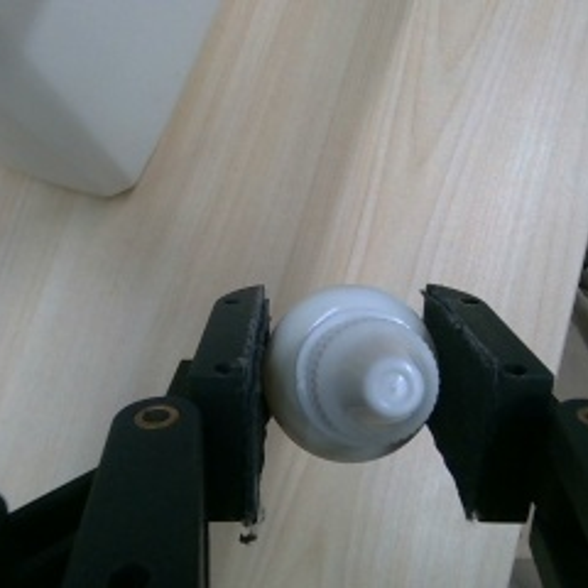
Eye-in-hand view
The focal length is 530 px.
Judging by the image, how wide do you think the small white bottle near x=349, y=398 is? ~1.1 inches
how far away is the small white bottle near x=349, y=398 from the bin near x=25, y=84 ~3.7 inches
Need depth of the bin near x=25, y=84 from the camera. ~4.3 inches
